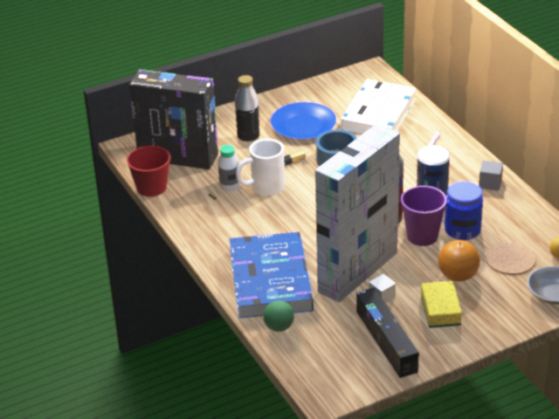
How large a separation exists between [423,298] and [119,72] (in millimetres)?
2170

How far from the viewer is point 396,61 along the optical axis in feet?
15.067

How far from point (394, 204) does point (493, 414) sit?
0.824 metres

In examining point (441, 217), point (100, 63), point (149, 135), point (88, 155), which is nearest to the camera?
point (441, 217)

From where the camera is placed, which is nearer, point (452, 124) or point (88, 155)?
point (452, 124)

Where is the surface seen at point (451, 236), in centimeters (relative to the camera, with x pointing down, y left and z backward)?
(5.3, -34.3, -283.2)

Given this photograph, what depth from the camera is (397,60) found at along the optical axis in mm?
4597

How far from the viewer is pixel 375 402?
2481 millimetres

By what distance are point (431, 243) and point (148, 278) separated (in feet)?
2.873

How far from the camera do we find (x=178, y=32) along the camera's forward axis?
4.787 meters

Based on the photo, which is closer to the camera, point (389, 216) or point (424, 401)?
point (389, 216)

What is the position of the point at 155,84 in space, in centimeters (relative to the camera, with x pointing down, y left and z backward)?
(-26.3, 25.9, -297.3)

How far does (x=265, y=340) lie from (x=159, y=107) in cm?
63.4

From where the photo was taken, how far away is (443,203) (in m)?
2.801

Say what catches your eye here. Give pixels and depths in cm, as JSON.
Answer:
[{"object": "cup", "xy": [149, 169], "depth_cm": 302.1}, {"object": "cube", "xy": [384, 287], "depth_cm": 267.1}]

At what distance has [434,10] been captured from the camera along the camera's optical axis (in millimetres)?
3266

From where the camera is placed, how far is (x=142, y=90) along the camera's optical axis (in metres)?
2.976

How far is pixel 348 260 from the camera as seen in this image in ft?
8.732
